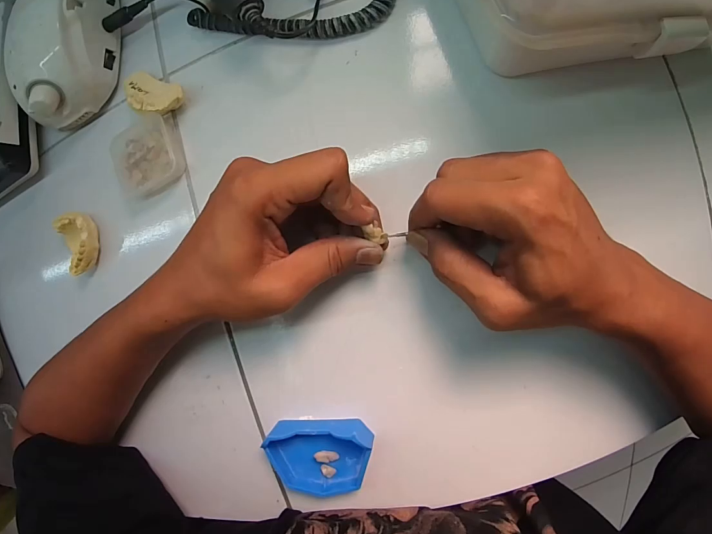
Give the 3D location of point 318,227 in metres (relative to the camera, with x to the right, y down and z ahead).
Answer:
(-0.023, -0.025, 0.249)

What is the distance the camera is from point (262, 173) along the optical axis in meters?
0.190

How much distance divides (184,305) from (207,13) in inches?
8.86

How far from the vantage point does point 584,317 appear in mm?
190

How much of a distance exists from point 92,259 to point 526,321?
328 millimetres

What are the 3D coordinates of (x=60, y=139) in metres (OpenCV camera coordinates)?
(-0.282, -0.120, 0.290)

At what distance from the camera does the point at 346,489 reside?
27.2cm

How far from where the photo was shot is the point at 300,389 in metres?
0.281

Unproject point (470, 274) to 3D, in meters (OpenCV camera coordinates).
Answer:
(0.061, 0.005, 0.204)

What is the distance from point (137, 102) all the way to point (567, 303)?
324mm

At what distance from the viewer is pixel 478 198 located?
0.586 feet

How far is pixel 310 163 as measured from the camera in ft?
0.625

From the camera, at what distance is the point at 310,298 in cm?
27.1

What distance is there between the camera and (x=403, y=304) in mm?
264

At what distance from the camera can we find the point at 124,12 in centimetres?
23.8
